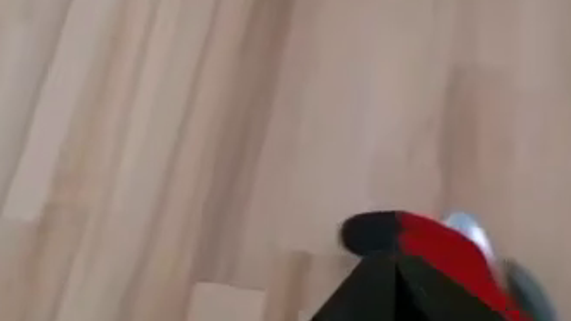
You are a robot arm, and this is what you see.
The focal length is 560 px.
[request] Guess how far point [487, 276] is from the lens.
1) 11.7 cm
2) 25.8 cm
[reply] 2) 25.8 cm
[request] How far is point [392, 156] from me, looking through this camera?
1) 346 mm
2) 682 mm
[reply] 1) 346 mm
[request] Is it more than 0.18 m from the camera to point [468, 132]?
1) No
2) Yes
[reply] 2) Yes
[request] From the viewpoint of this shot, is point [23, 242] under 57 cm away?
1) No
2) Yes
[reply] 2) Yes
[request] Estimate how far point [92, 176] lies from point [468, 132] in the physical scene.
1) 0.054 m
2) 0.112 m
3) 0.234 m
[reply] 3) 0.234 m
